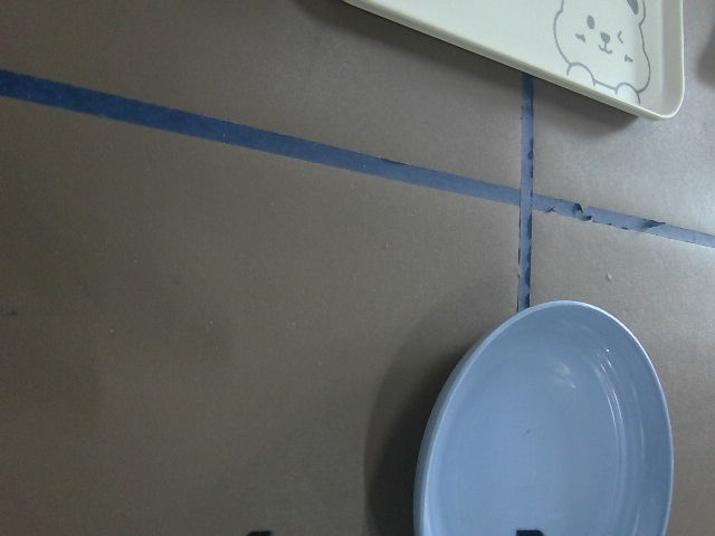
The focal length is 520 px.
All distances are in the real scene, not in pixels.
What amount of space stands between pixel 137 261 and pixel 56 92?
0.229ft

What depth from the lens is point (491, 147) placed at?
0.989 feet

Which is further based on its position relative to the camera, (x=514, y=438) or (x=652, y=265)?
(x=652, y=265)

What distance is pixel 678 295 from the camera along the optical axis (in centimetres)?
38.7

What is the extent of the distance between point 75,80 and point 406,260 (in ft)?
0.54

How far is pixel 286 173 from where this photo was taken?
239mm

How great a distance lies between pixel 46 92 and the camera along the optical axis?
0.19 m

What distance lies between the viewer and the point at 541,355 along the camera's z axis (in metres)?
0.31

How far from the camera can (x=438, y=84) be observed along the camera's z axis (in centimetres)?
28.4

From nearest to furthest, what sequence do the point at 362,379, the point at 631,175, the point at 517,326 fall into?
the point at 362,379, the point at 517,326, the point at 631,175

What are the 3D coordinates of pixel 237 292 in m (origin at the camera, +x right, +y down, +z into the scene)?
(-0.052, 0.009, 0.225)

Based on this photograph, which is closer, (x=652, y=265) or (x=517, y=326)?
(x=517, y=326)

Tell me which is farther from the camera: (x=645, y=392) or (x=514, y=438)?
(x=645, y=392)

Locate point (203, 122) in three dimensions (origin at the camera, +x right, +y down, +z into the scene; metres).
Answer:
(-0.066, -0.063, 0.221)

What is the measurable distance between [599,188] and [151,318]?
29.1cm

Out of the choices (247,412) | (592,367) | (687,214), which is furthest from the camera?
(687,214)

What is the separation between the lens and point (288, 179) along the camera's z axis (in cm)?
23.9

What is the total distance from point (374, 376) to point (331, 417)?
0.096 feet

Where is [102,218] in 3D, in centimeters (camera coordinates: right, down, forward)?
(-9.9, -2.0, 20.0)

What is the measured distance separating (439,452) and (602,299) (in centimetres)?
16.6

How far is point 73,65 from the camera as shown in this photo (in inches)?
7.79

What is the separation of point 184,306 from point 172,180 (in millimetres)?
52

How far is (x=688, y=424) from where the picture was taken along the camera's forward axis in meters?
0.39
